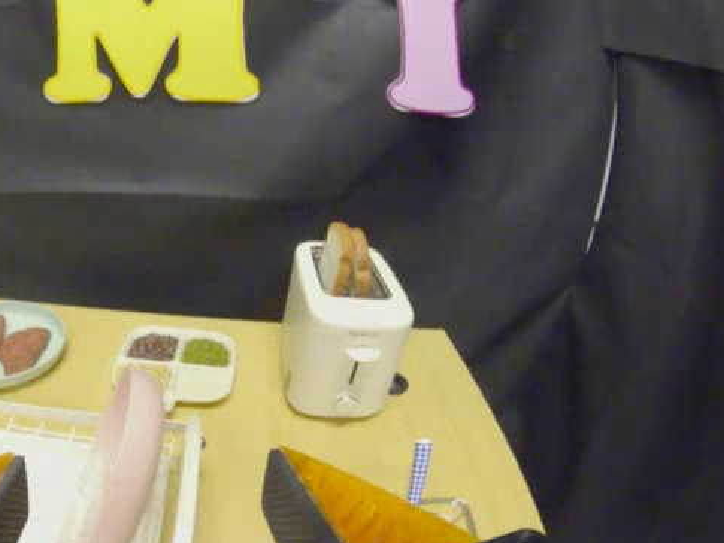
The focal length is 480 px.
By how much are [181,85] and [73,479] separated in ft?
2.126

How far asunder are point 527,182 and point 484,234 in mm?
152

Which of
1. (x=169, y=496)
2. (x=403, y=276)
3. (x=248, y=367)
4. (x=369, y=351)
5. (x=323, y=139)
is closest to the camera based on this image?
(x=169, y=496)

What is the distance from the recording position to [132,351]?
1.898 ft

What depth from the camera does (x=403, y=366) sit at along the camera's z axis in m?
0.706

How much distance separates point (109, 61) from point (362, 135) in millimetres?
428

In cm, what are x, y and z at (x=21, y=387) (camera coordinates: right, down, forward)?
(-41.1, 17.5, 47.5)

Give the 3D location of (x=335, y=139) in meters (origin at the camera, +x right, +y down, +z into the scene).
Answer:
(-0.032, -0.244, 0.768)

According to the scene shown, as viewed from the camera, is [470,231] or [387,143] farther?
[470,231]

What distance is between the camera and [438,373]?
0.701 metres

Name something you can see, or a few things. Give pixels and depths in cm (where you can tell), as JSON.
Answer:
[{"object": "blue checked handle", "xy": [418, 469]}, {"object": "pink plate", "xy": [118, 479]}, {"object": "white toaster", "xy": [344, 328], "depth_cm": 51.9}, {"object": "small divided tray", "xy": [179, 363], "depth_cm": 58.2}]

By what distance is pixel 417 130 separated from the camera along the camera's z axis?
0.801m

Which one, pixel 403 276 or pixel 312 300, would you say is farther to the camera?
pixel 403 276

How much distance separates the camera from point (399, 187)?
0.835 meters

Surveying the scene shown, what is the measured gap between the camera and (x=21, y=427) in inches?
15.88

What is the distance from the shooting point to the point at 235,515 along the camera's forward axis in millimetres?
407

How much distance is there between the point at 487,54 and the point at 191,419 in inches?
32.22

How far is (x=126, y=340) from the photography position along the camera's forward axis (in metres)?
0.597
